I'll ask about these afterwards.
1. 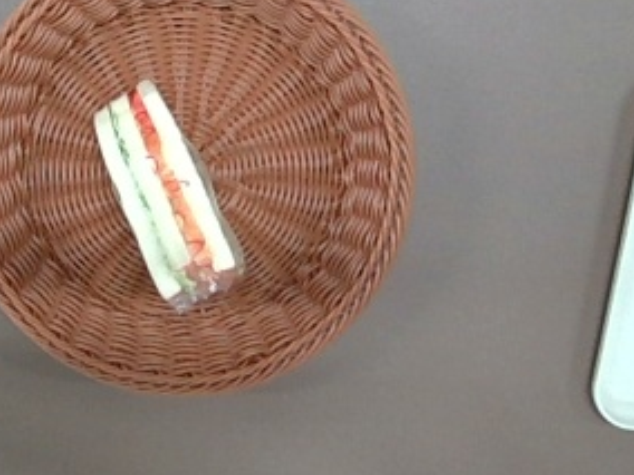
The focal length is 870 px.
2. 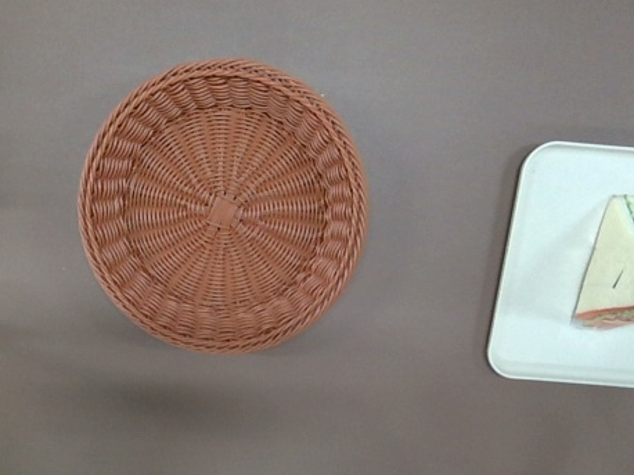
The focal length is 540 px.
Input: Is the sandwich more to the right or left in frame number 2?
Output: right
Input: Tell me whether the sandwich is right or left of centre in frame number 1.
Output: left
